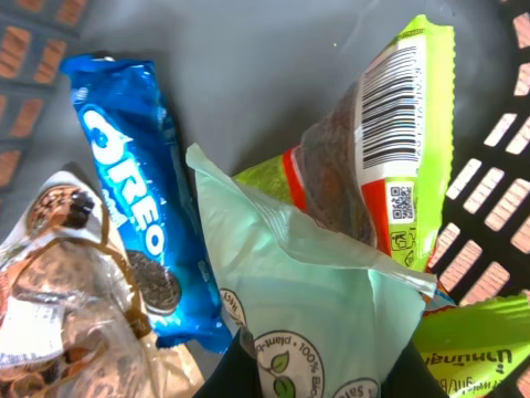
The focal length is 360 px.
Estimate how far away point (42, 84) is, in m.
0.207
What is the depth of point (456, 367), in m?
0.090
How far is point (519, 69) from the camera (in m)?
0.189
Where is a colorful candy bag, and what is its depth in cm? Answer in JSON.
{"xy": [364, 170], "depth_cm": 9.2}
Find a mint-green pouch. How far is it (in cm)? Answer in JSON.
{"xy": [322, 299], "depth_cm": 6.5}
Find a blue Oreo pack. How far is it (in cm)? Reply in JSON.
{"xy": [117, 95], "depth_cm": 20.0}
